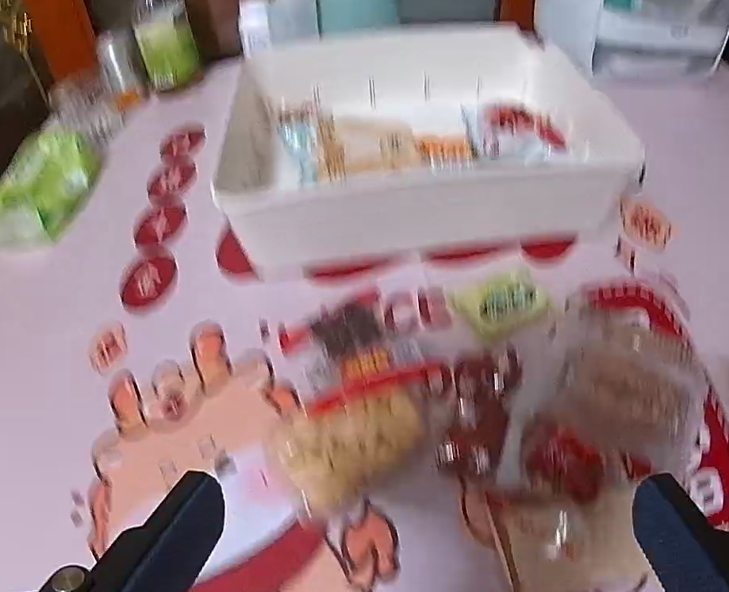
Of the point at <4, 336> and the green packet at <502, 301>, the more distant from the viewpoint is the point at <4, 336>.
From the green packet at <502, 301> to the green tissue pack at <42, 186> it is four hundred eighty-eight millimetres.
The distance between the lens and the green tissue pack at <42, 186> is four hundred forty-eight millimetres.
In camera coordinates, the point at <110, 468> has a depth of two hundred ninety-four millimetres.
The range from the camera to the white bin at <427, 213> is three hundred thirty-eight millimetres.
Measured from the camera, the closer of the point at <603, 83> and the point at <268, 440> is the point at <268, 440>.
In camera coordinates, the point at <681, 100> has a depth of five hundred twenty-three millimetres.
